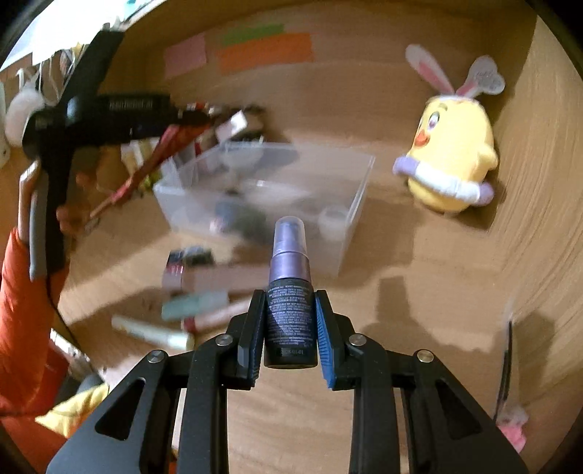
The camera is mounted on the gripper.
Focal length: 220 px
Distance from the wooden desk near (x=419, y=292) to the small dark purple spray bottle near (x=290, y=292)?
16.1 cm

Checking: how far is the small dark purple spray bottle near (x=290, y=292) from my camera right now?
10.7 cm

The spot at pixel (x=360, y=66) is how far from the camera?
29.0 cm

Please tell me the depth of the spot at pixel (x=279, y=166) as seen from the camera.
34.7 cm

Give the depth of the spot at pixel (x=151, y=331) relative to the camera.
17.2 cm

Give the depth of the wooden desk near (x=419, y=292) relative to the camera.
19.5 cm

